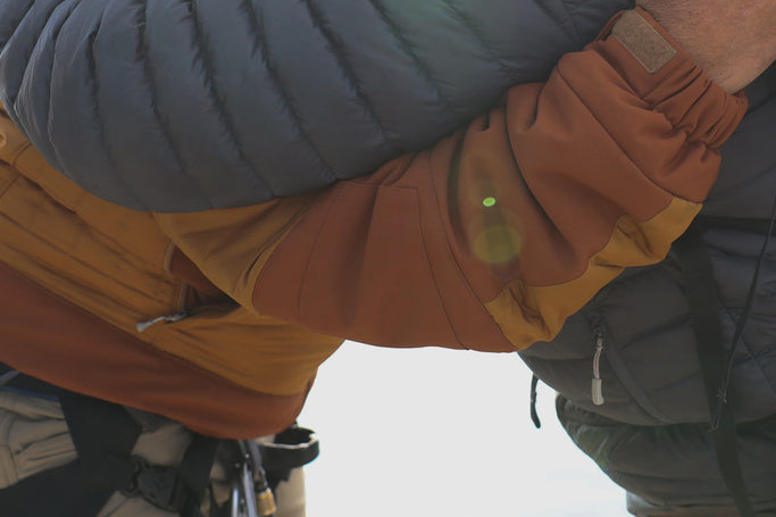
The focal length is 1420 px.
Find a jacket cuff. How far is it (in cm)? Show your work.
Pixel: (672, 78)
Edges: (611, 21), (731, 134)
Size in the image = √((731 − 611)² + (134 − 21)²) = 165 px
Actual size ≈ 10.4 cm
Depth = focal length × actual size / size in the image = 1420 × 10.4 / 165 = 89.5 cm
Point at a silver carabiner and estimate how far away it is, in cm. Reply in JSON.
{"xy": [252, 507], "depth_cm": 132.0}
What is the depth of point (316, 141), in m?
0.93
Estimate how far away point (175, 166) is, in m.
0.93
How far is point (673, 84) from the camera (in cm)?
89.9
